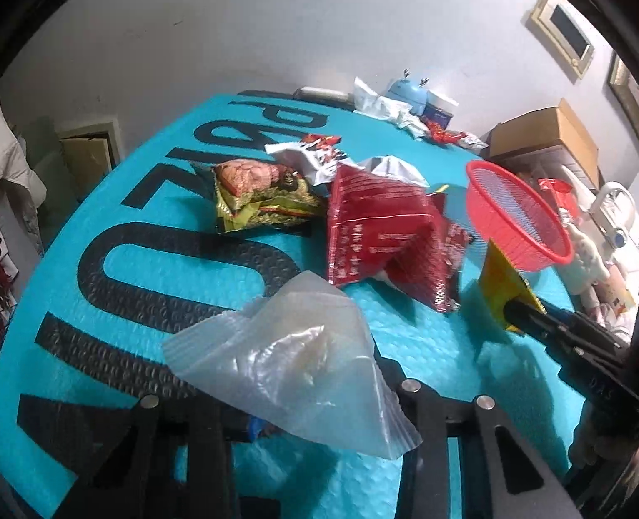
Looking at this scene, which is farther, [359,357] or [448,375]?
[448,375]

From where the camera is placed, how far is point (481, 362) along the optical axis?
0.155 meters

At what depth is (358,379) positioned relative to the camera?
0.065 metres

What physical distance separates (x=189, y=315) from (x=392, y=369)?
116 mm

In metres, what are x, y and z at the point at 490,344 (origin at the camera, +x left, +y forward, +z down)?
(-0.140, 0.167, 0.068)

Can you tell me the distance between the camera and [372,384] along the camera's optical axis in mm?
64

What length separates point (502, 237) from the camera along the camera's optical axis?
0.707 feet

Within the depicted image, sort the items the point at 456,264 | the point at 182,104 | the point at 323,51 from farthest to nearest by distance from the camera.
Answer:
the point at 182,104 → the point at 323,51 → the point at 456,264

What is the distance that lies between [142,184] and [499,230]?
0.355 meters

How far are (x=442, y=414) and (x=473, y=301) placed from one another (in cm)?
16.7

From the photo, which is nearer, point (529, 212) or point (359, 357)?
point (359, 357)

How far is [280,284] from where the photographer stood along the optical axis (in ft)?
0.542

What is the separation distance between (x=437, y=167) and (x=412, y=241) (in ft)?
0.932

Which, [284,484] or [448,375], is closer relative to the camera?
[284,484]

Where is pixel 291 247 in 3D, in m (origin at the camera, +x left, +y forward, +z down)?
(0.020, 0.187, -0.009)

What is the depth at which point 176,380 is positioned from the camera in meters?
0.110

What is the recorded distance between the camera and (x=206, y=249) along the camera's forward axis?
169 mm

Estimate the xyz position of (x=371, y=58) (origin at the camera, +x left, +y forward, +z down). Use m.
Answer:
(-0.115, 0.424, -0.439)

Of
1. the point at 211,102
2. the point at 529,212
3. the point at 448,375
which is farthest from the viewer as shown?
the point at 211,102

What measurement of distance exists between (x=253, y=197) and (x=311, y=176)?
0.160ft

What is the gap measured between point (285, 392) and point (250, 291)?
0.104m

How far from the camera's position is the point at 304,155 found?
0.180m

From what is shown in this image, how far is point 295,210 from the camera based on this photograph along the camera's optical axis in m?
0.182
